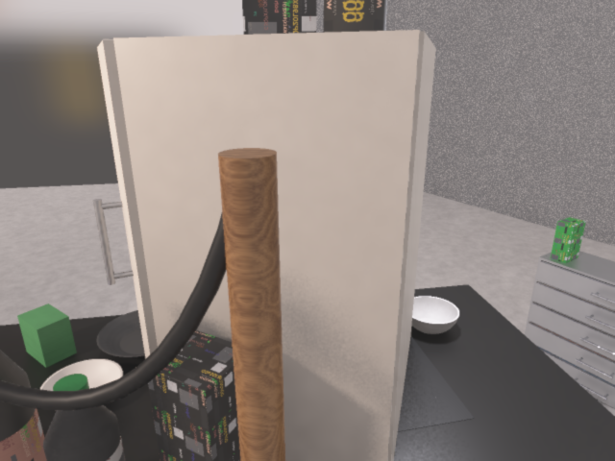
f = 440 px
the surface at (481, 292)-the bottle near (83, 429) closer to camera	bottle near (83, 429)
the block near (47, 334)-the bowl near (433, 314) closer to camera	block
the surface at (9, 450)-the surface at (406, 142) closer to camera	surface at (406, 142)
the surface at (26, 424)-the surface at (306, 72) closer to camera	surface at (306, 72)
